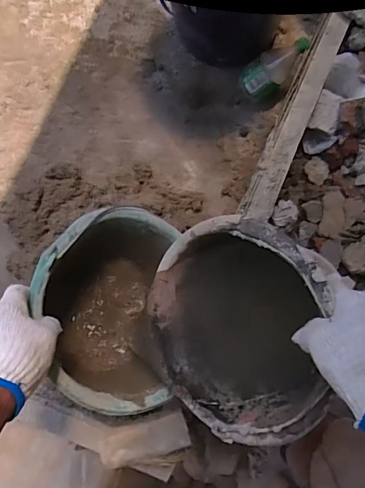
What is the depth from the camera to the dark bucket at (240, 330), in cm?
54.2
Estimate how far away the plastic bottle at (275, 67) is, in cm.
100.4
